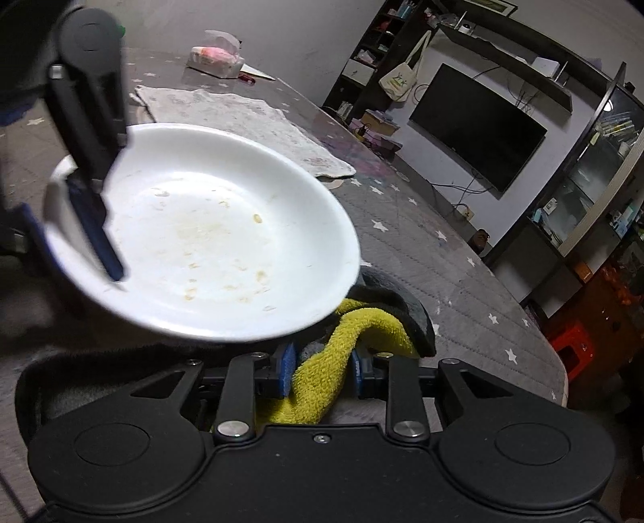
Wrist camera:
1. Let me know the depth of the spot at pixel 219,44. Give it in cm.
~55.1 centimeters
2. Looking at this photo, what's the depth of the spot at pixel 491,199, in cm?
~195.1 centimeters
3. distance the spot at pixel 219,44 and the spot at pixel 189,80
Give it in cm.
~16.9 centimeters
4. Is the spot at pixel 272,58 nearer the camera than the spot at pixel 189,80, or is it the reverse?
The spot at pixel 189,80
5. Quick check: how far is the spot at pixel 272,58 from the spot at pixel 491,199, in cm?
~199.7 centimeters
